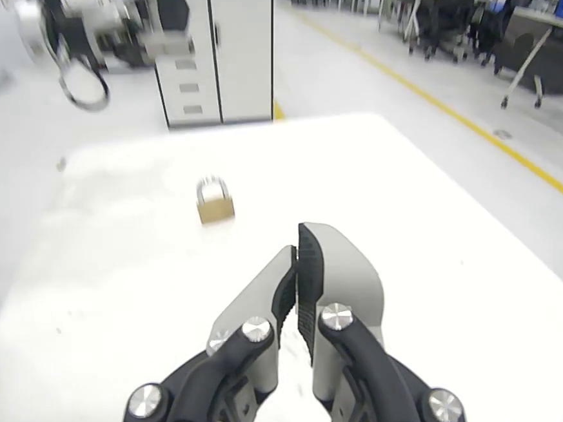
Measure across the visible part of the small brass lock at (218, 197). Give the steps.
Real span ≈ 4.3 cm
Endpoints: (197, 203), (230, 195)
Span in pixels = √((230 - 197)² + (203 - 195)²) = 34 px
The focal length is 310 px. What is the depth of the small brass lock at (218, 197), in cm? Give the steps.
Depth = focal length × real span / span in pixels = 310 × 4.3 / 34 = 39.2 cm
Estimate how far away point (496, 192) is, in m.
1.792
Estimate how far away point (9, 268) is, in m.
1.396
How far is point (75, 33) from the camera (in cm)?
29.6
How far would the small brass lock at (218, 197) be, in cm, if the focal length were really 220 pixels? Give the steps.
Depth = focal length × real span / span in pixels = 220 × 4.3 / 34 = 27.8 cm
